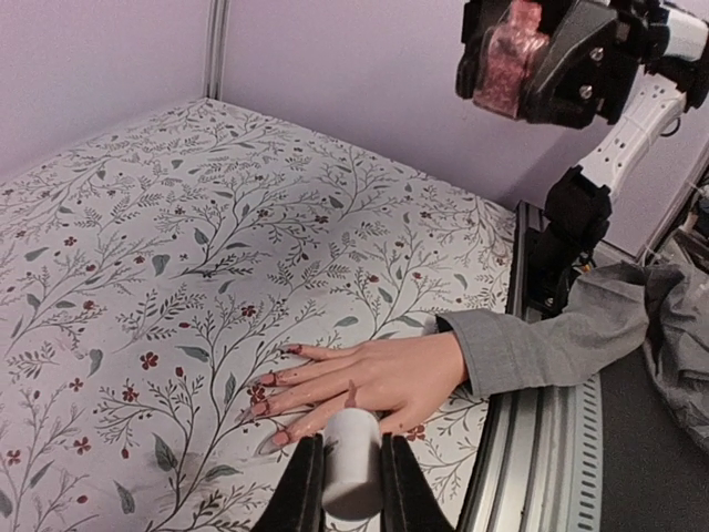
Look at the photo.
Relative to the camera, the spot at pixel (x=141, y=267) sits at a depth of 352 mm.
The depth at the spot at pixel (x=545, y=298) is 444 mm.
Between the spot at pixel (x=420, y=407) and the spot at pixel (x=372, y=186), the one lying at greater depth is the spot at pixel (x=372, y=186).
